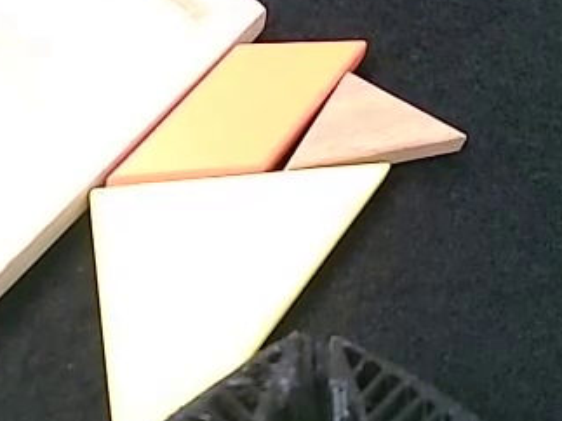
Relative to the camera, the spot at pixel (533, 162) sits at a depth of 201mm.
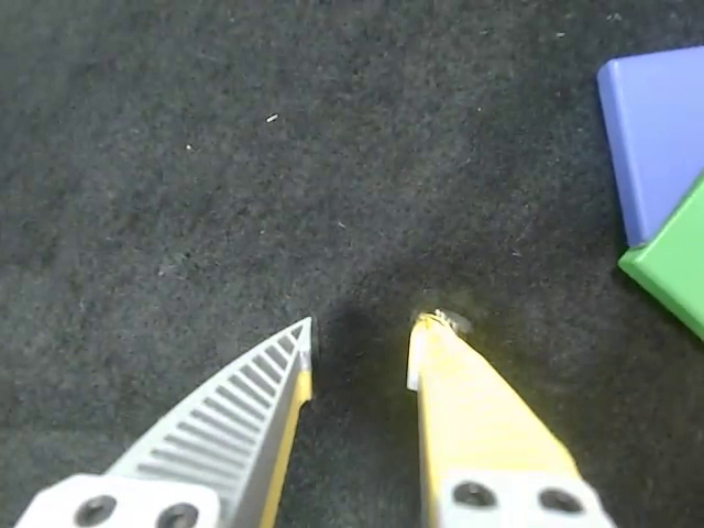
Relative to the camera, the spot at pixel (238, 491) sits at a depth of 76mm.
